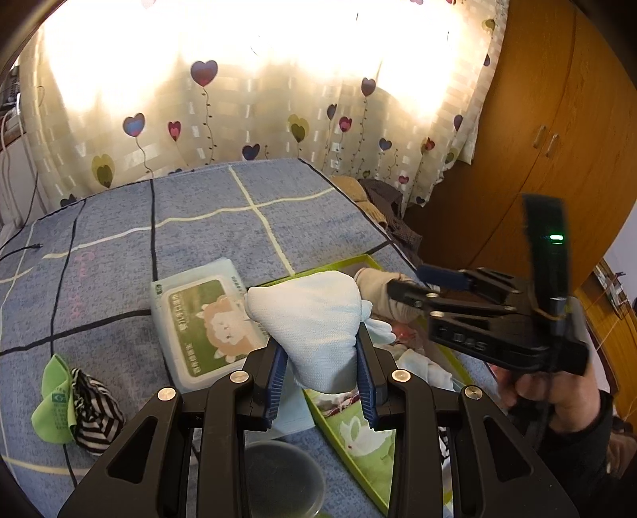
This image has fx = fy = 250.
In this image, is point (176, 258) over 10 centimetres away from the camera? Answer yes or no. yes
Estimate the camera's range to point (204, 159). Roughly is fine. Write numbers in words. fifty-one centimetres
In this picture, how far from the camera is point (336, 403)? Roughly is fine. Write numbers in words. eighteen centimetres
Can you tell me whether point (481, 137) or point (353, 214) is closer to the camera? point (353, 214)
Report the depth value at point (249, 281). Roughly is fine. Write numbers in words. twenty-eight centimetres
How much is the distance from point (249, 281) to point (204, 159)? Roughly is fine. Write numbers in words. forty-one centimetres
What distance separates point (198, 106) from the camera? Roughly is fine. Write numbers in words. forty-one centimetres
